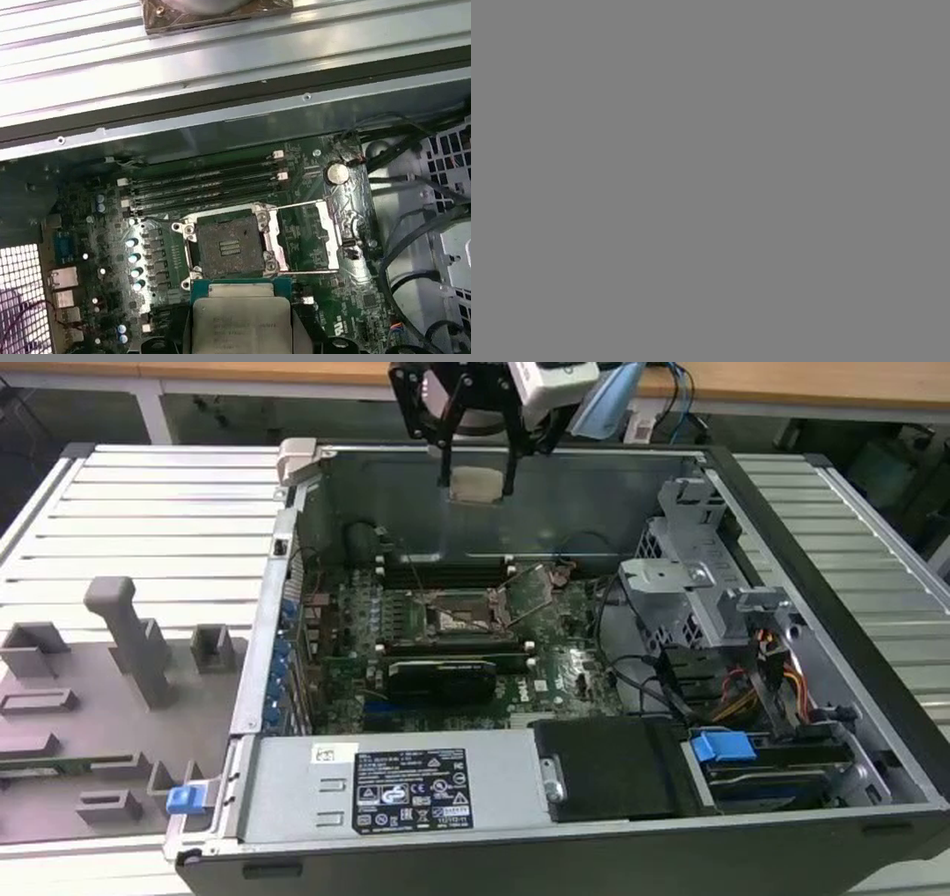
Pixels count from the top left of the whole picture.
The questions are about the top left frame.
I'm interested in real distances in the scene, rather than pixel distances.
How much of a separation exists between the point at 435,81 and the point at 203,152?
199 millimetres

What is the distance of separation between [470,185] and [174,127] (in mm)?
253

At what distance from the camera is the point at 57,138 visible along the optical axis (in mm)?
189

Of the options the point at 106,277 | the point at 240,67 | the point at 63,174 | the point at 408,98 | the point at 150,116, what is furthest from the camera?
the point at 240,67

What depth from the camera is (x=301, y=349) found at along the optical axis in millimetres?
130

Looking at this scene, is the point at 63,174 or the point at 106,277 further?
the point at 106,277

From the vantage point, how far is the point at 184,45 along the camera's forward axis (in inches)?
14.80

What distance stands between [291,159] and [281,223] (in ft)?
0.206

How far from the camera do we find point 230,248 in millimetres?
328

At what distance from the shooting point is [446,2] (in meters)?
0.378

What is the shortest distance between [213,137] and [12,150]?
0.139 metres

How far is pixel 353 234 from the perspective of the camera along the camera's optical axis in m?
0.336

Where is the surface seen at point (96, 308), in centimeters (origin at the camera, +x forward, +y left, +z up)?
(31.2, 12.8, -12.1)

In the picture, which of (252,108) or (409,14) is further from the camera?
(409,14)

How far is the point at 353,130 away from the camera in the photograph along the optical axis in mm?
344

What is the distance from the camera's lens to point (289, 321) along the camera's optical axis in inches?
5.91

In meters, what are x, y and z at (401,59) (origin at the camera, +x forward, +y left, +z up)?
(0.197, -0.092, 0.065)
